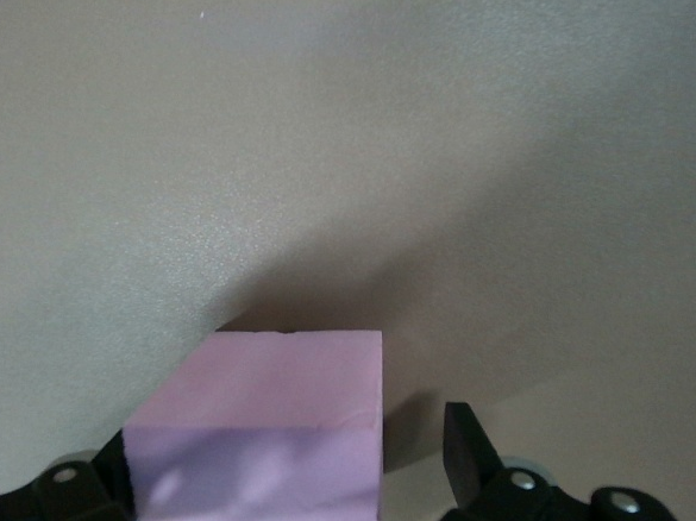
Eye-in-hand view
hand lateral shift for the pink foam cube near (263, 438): Left 0.7 centimetres
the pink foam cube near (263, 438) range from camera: 10.6 centimetres
